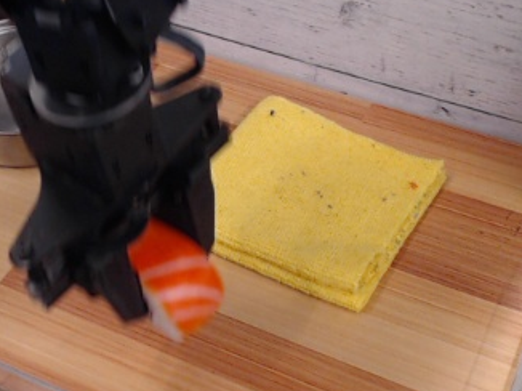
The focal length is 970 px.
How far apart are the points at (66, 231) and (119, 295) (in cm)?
3.9
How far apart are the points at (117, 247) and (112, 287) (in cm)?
1.6
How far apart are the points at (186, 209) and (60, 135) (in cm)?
6.9
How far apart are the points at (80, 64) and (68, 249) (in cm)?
8.0
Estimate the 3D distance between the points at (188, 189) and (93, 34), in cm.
9.5
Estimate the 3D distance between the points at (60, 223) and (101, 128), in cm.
4.2
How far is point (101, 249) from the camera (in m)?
0.346
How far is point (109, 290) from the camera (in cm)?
35.4
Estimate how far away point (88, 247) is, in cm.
34.7
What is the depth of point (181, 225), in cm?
39.0
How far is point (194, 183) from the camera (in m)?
0.364
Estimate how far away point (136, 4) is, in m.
0.287
